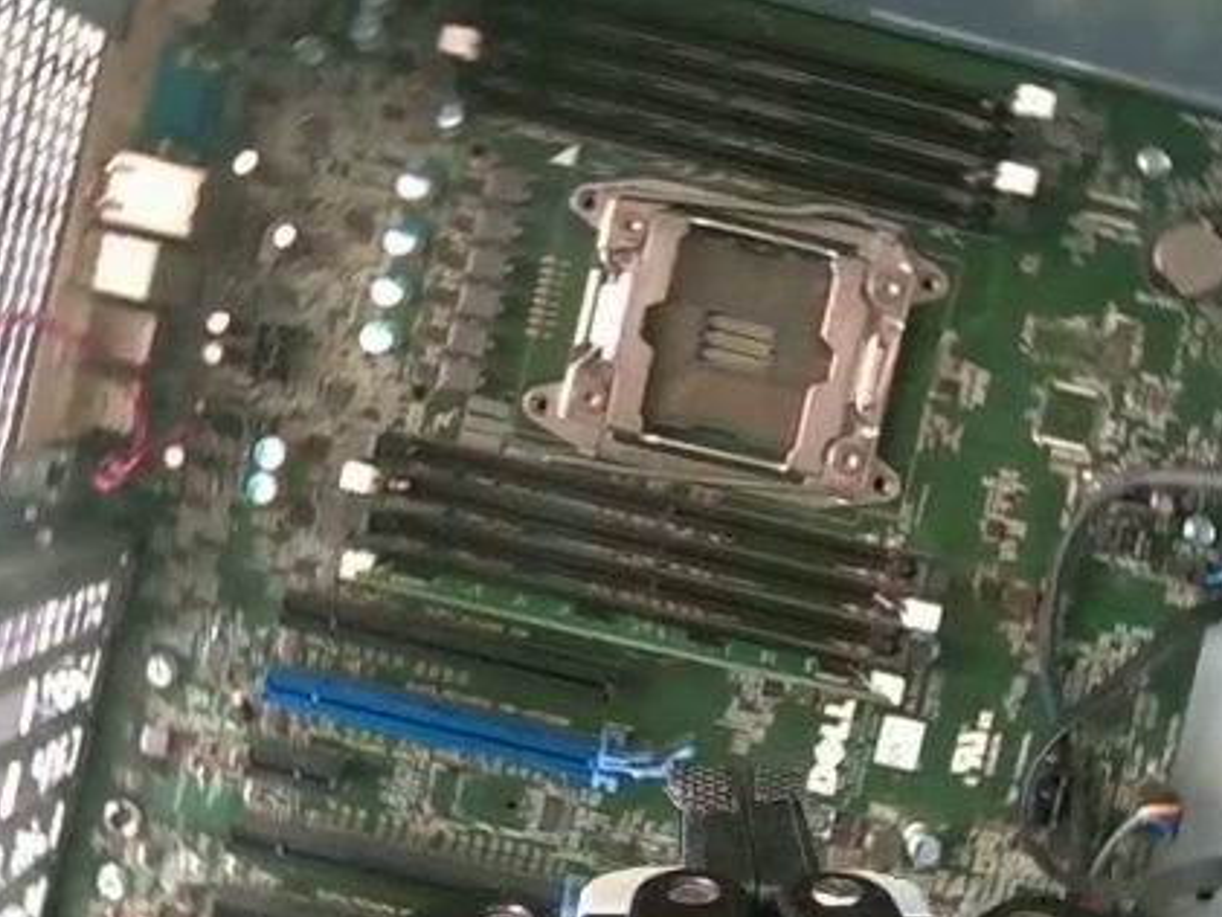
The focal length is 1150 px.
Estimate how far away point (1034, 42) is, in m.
0.30
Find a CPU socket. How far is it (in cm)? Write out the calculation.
Pixel: (738, 332)
Endpoints: (584, 303), (892, 374)
Apparent size = √((892 − 584)² + (374 − 303)²) = 316 px
True size ≈ 8.5 cm
Depth = focal length × true size / apparent size = 1150 × 8.5 / 316 = 30.9 cm
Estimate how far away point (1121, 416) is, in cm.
31.5
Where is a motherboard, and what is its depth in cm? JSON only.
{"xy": [657, 355], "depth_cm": 30.9}
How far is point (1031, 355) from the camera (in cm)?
31.4
